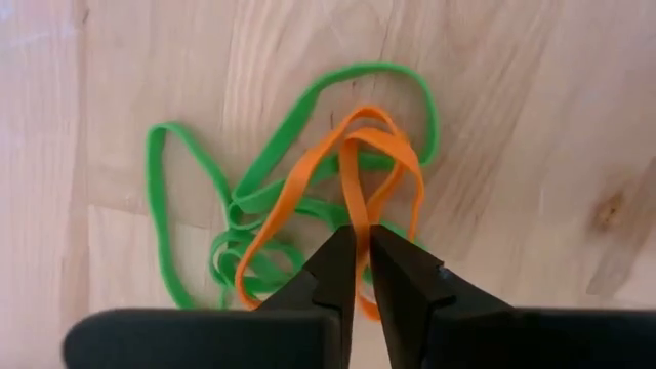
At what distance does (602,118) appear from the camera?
4.04 inches

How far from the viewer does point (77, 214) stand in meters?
0.121

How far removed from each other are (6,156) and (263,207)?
0.307 ft

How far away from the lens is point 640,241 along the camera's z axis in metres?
0.113

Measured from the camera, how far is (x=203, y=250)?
123 mm

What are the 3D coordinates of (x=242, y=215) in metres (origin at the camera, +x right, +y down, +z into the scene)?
(-0.031, 0.010, 0.116)

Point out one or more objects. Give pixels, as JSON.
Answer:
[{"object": "orange rubber band", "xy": [354, 174]}, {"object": "green rubber band", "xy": [196, 219]}]

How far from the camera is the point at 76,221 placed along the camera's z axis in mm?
122

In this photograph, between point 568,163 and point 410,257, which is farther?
point 568,163

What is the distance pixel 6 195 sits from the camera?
120 millimetres

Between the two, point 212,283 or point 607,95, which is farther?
point 212,283

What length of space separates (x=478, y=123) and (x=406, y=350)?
0.072 meters

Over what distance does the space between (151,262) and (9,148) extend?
0.062 m

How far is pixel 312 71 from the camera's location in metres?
0.103

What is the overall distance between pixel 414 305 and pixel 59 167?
12.7cm

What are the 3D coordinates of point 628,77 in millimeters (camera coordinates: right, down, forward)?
(90, -33, 99)

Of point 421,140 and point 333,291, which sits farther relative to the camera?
point 421,140

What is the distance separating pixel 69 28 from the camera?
0.102 m
